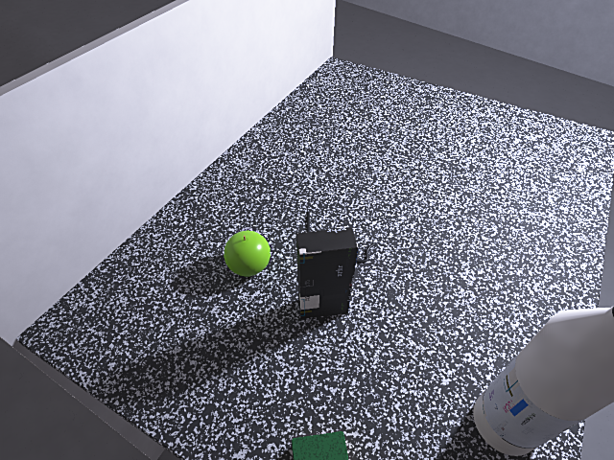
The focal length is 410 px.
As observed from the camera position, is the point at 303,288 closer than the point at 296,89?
Yes

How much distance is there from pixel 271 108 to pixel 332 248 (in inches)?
25.63

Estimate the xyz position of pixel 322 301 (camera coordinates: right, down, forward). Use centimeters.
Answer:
(2.5, 11.3, 64.7)

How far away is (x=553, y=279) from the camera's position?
2.406 ft

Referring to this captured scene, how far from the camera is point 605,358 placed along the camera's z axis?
362mm

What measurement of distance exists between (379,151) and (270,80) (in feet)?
1.084

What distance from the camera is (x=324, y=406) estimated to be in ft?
1.930

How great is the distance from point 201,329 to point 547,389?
1.597 ft

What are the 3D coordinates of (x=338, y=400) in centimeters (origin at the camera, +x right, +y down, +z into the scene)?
(4.5, 24.8, 59.5)

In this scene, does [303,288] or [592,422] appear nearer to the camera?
[303,288]

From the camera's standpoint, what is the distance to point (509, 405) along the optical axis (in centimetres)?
48.1

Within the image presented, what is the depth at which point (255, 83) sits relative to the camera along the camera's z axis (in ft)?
3.207

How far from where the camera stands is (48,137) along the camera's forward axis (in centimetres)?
57.8

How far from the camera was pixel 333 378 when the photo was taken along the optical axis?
0.616 m

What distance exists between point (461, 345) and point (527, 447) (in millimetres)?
167

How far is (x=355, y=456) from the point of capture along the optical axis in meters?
0.546

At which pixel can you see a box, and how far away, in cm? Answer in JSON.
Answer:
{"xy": [325, 271], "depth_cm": 58.6}
